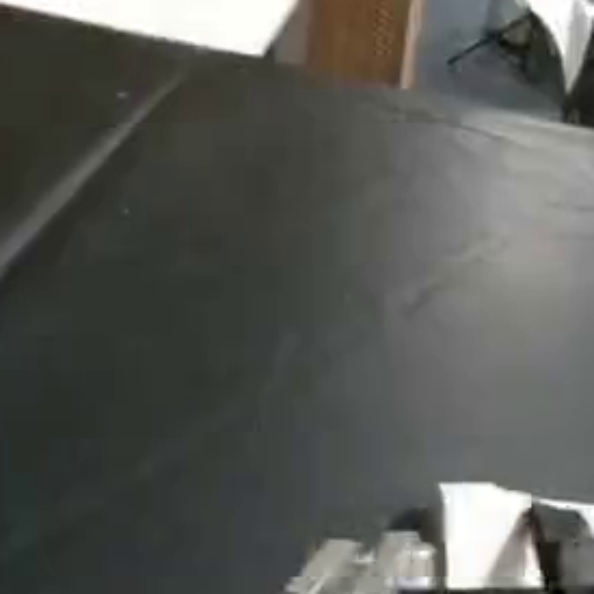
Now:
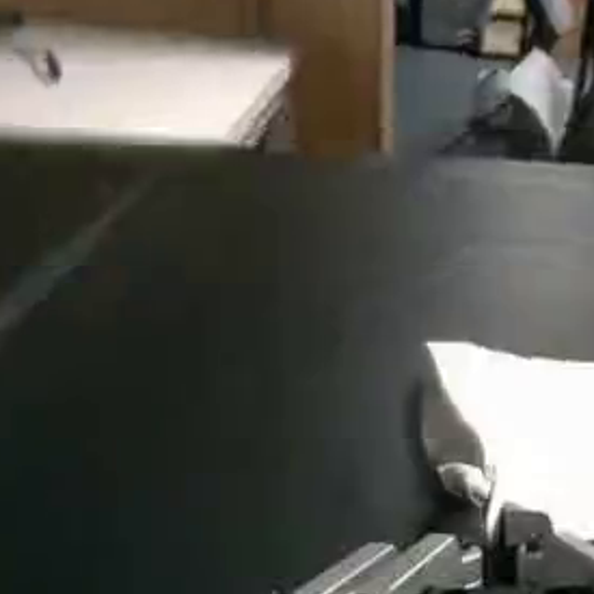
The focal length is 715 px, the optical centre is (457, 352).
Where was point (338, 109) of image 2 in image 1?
[360, 15]
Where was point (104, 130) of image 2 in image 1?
[118, 15]
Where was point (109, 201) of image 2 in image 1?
[125, 113]
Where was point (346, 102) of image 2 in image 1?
[370, 10]
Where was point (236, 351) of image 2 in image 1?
[262, 324]
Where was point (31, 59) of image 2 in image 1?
out of view
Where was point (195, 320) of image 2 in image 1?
[219, 279]
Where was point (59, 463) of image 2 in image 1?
[75, 438]
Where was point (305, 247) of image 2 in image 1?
[336, 203]
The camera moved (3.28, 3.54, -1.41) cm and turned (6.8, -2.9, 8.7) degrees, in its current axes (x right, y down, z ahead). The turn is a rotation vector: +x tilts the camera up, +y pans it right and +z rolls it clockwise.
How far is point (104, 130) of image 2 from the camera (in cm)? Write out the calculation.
Match in image 1: (118, 15)
Lens distortion: small
Corrected for the turn = (118, 15) rotated by (-6.8, 2.9, -8.7) degrees = (137, 168)
Disparity in y = 168 - 130 = 38 px
Pixels from centre = 168 - 352 = -184 px
Depth = (focal length × move down - pixels from centre × move ahead) / disparity = (715 × 3.54 - (-184) × (-1.41)) / 38 = (2531.1 - 259.44) / 38 = 2271.66 / 38 = 59.8 cm
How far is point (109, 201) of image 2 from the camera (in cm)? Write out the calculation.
Match in image 1: (125, 113)
Lens distortion: small
Corrected for the turn = (125, 113) rotated by (-6.8, 2.9, -8.7) degrees = (152, 255)
Disparity in y = 255 - 201 = 54 px
Pixels from centre = 255 - 352 = -97 px
Depth = (focal length × move down - pixels from centre × move ahead) / disparity = (715 × 3.54 - (-97) × (-1.41)) / 54 = (2531.1 - 136.77) / 54 = 2394.33 / 54 = 44.3 cm
